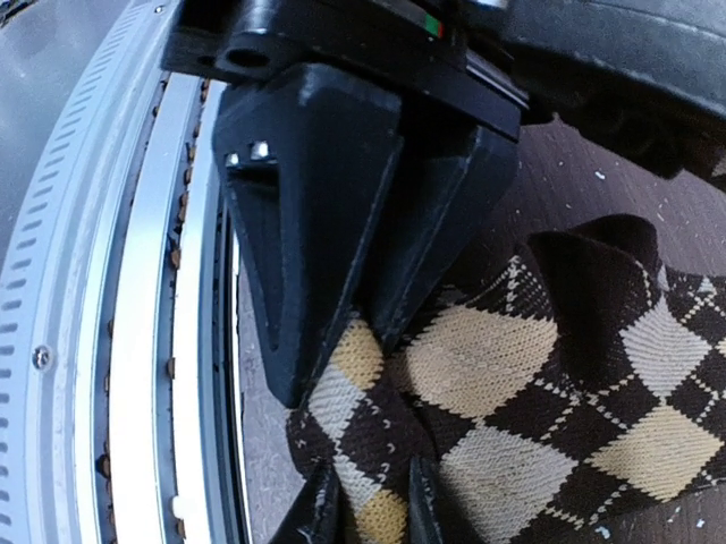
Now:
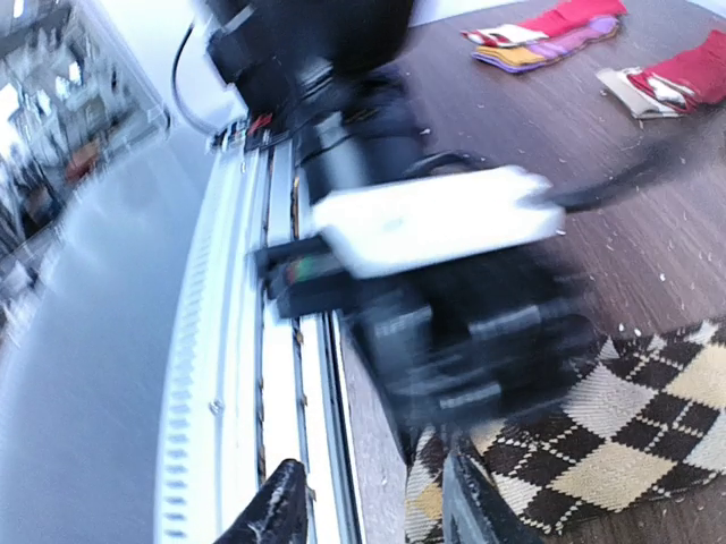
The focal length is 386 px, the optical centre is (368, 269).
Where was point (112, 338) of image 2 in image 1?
out of view
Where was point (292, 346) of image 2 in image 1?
[163, 269]
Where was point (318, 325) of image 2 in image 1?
[209, 240]
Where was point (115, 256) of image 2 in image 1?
out of view
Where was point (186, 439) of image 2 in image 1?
[7, 398]
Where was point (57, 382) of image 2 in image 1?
out of view
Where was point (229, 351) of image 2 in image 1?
[74, 264]
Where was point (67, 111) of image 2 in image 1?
out of view
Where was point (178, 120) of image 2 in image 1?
out of view
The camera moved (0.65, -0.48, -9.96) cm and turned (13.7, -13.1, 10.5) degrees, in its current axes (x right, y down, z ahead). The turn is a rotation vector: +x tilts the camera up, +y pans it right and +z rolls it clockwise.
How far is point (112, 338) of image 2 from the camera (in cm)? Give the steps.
Match in image 1: out of view, so can't triangulate
Depth by eye ≈ 31.1 cm
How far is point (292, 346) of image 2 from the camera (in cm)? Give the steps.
Match in image 1: (163, 269)
Lens distortion: too large to triangulate
Depth by eye ≈ 24.2 cm
